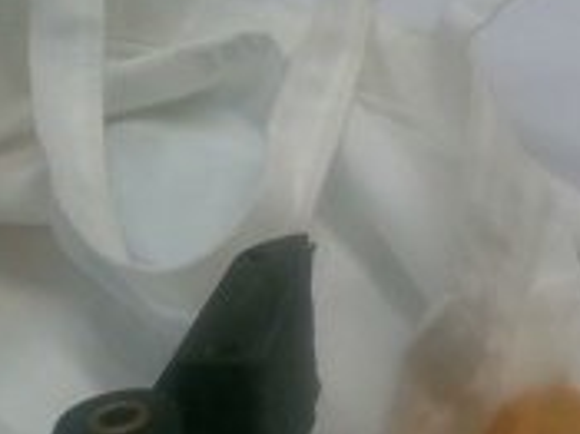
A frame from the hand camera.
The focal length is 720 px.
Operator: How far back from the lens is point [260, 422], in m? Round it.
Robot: 0.07 m
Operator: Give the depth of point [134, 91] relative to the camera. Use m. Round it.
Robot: 0.28 m
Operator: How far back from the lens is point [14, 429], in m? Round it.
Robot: 0.24 m
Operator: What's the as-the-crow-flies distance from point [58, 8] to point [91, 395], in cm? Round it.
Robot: 13 cm
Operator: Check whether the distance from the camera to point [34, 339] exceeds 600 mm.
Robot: Nope
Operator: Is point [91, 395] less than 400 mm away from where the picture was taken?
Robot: Yep
